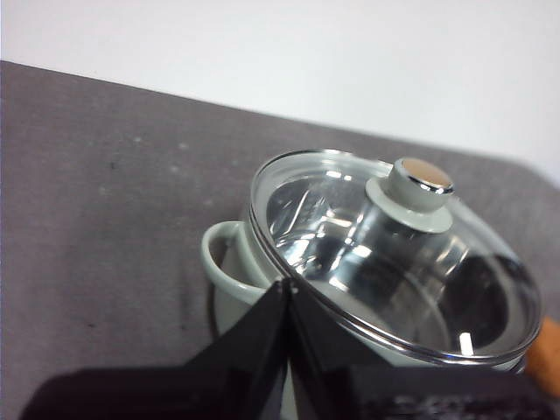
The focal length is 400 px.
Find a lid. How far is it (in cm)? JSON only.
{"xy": [397, 257], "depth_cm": 38.7}
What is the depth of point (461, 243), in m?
0.378
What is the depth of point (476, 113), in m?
0.952
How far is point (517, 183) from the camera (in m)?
0.921
